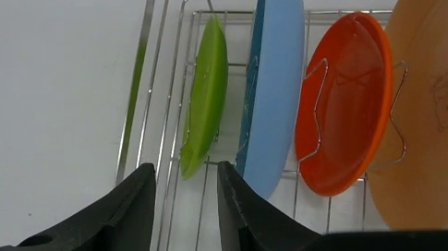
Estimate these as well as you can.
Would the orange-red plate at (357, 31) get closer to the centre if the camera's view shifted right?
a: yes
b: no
a: yes
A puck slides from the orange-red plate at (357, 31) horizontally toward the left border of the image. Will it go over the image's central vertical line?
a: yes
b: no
a: yes
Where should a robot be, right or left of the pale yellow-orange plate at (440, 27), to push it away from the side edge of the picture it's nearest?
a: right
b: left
a: right
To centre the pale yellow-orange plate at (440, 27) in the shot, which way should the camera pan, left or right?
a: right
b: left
a: right
